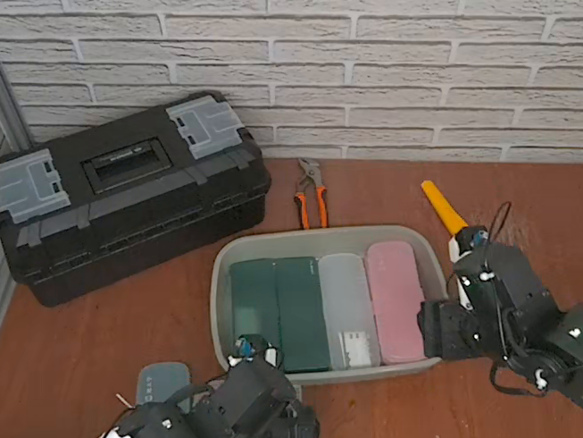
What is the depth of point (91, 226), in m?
0.93
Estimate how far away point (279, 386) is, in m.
0.63
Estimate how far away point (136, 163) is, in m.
1.00
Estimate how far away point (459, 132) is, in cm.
122.1
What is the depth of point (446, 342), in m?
0.72
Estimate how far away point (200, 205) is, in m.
1.01
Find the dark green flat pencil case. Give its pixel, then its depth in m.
(302, 330), 0.979 m
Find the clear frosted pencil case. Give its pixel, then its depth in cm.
(347, 327), 99.9 cm
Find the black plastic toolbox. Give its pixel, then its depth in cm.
(83, 216), 93.0 cm
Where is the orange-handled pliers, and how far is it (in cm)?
(311, 181), 119.9 cm
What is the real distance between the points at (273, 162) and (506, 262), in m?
0.71
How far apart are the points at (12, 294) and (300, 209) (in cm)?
49.8
